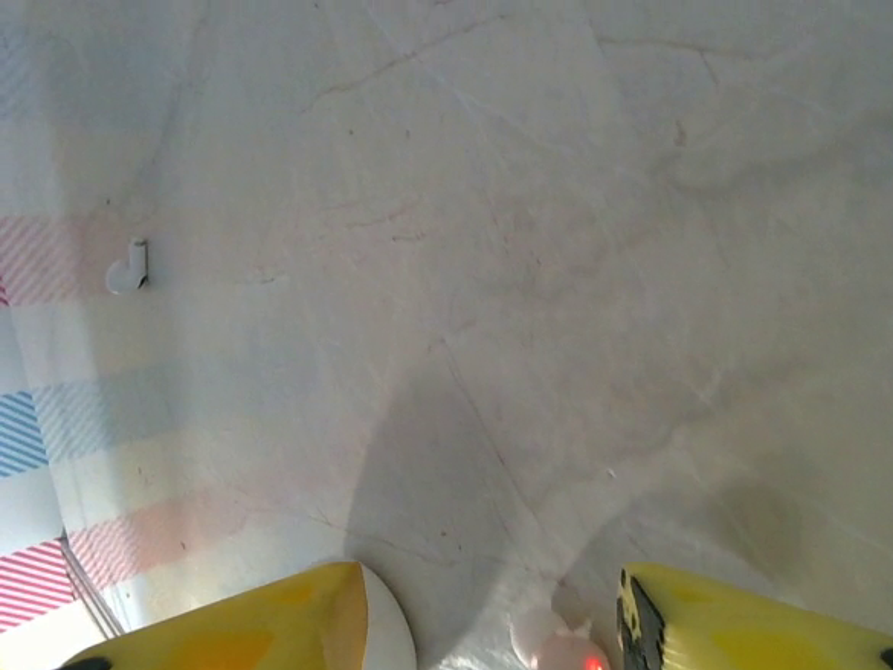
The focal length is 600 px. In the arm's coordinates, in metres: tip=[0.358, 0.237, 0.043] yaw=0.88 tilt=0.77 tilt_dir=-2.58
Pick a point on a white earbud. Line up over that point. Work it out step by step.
White earbud: at (127, 275)
Going straight down, the gripper lands at: (602, 520)
Error right in the image ≈ -0.244 m
Error up in the image ≈ 0.036 m
Image right, in the arm's axes = (cos(yaw), sin(yaw)) = (cos(0.88), sin(0.88)) = (0.637, 0.771)
Image up, in the arm's axes = (-sin(yaw), cos(yaw)) = (-0.771, 0.637)
Move = error right × image right + error up × image up = -0.244 × (0.637, 0.771) + 0.036 × (-0.771, 0.637) = (-0.183, -0.165) m
Target = tip + move = (0.358, 0.237) + (-0.183, -0.165) = (0.175, 0.072) m
Distance to move = √((-0.183)² + (-0.165)²) = 0.246 m
Already lined up (within 0.02 m)? 0.246 ≥ 0.02, so no
